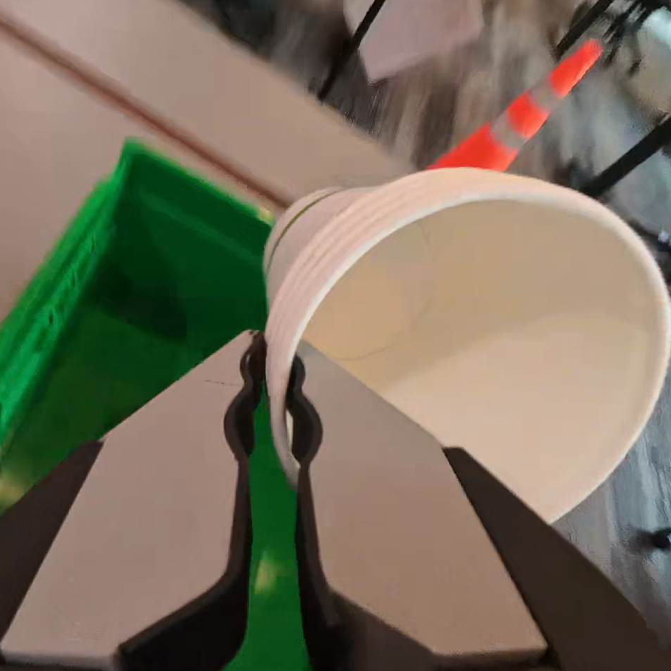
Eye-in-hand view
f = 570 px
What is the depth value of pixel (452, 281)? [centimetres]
16.9 centimetres
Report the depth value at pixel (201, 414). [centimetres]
9.9 centimetres
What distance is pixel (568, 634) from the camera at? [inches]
2.6 inches
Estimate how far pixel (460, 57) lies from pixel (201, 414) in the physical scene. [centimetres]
338.8 centimetres
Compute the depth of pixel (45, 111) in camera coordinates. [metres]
0.388 metres
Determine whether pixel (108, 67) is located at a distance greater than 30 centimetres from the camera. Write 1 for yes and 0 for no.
1
